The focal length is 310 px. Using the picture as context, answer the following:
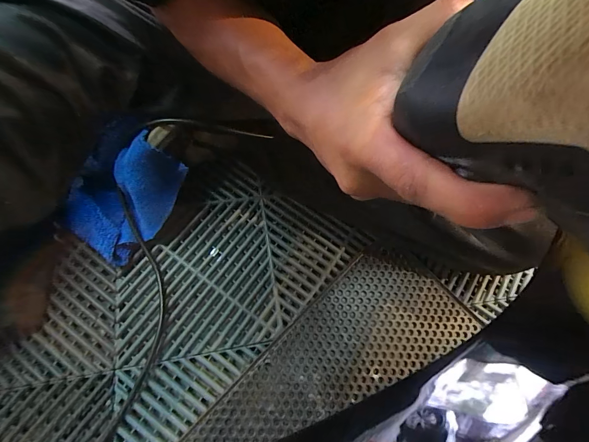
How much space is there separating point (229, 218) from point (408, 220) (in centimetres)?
24.4

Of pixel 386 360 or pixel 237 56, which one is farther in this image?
pixel 386 360

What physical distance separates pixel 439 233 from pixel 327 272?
151 mm

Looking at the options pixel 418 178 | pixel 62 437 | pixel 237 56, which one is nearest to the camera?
pixel 418 178

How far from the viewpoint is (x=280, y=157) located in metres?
0.445

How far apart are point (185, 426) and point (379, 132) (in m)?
0.382

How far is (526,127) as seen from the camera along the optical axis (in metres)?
0.084

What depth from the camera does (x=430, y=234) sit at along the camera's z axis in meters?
0.384

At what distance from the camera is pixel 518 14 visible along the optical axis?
0.324 feet

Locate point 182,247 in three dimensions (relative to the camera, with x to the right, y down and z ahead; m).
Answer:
(-0.152, 0.036, 0.417)

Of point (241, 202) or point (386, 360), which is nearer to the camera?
point (386, 360)

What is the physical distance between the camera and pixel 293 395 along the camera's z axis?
1.190ft

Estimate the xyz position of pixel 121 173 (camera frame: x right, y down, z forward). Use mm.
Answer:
(-201, -55, 360)

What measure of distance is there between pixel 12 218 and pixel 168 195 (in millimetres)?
160

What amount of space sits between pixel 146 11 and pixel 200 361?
15.89 inches

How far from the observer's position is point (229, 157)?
0.455 metres

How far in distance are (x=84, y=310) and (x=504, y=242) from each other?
19.76 inches

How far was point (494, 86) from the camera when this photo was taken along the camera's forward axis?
0.094 metres

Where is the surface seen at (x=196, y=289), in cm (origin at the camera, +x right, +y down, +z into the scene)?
(-12.7, 8.9, 40.1)

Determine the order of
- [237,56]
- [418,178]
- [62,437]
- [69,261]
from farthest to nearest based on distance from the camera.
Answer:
1. [69,261]
2. [62,437]
3. [237,56]
4. [418,178]

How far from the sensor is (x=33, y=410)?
341mm

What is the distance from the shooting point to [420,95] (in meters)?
0.126

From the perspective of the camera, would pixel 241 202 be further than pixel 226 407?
Yes
